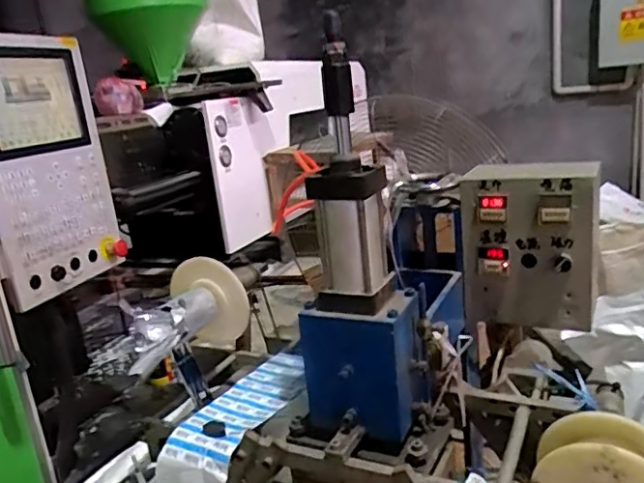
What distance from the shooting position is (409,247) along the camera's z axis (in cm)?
102.9

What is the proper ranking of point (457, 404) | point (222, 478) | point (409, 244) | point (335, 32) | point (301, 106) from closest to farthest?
point (335, 32), point (222, 478), point (457, 404), point (409, 244), point (301, 106)

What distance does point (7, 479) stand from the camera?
1059mm

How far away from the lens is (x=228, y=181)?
9.201ft

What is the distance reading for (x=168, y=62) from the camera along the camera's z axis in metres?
2.104

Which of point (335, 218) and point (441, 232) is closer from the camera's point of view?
point (335, 218)

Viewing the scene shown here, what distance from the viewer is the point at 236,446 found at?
27.97 inches

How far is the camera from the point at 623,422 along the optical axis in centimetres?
58.4

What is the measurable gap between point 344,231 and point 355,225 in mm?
17

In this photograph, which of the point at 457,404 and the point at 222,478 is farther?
the point at 457,404

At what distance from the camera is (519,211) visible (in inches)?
34.44

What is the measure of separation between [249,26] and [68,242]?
1.397m

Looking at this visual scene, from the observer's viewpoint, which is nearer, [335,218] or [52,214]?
[335,218]

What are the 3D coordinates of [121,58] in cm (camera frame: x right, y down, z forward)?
(-79.1, -72.2, 221.8)

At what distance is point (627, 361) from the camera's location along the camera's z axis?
5.706ft

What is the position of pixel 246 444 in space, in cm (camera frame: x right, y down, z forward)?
(-9.6, 25.6, 70.9)

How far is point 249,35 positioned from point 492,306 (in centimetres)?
170.0

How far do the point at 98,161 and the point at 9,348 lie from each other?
1.340ft

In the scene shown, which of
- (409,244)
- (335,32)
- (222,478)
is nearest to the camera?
(335,32)

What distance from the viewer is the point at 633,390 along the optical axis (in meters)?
1.740

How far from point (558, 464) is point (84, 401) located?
1315 mm

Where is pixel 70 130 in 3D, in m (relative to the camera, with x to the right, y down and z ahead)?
(-0.473, -0.208, 1.057)

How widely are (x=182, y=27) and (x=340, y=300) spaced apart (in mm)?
1484
